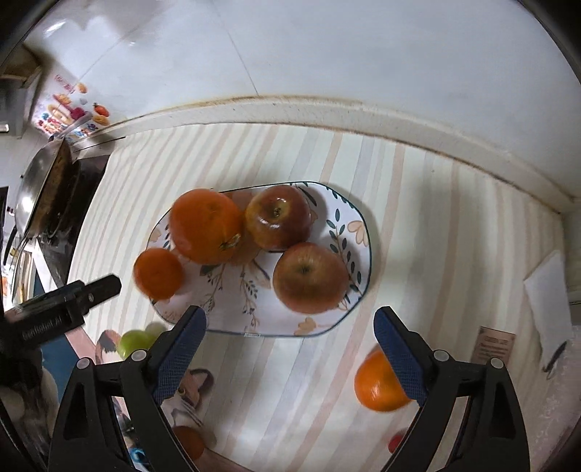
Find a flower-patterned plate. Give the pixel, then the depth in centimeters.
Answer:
(232, 301), 23.8 centimeters

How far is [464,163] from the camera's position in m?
0.222

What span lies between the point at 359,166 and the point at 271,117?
152 millimetres

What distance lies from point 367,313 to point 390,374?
0.236 ft

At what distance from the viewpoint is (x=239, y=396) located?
0.705 feet

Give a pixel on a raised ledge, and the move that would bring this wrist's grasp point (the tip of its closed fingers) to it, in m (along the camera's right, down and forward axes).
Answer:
(327, 109), offset (0.049, -0.214, 0.119)

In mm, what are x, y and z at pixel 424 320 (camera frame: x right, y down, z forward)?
(142, 77, 194)

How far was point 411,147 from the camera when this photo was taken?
244 mm

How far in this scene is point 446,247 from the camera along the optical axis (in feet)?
0.677

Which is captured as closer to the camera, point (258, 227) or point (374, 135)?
point (258, 227)

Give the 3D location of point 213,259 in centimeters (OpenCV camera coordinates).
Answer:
(-7.2, 1.2, 20.7)

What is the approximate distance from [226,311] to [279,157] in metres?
0.205

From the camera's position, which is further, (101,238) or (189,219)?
(101,238)

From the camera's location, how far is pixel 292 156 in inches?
11.00

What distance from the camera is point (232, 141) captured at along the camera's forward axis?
31.3 cm

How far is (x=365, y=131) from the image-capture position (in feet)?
0.858

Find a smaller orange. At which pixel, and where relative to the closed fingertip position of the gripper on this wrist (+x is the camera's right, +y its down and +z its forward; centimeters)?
[158,272], offset (-14.6, -0.8, 8.9)

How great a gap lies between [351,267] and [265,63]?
0.259 m

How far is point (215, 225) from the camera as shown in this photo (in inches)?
7.57

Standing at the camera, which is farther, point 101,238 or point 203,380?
point 101,238

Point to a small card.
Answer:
[494,345]
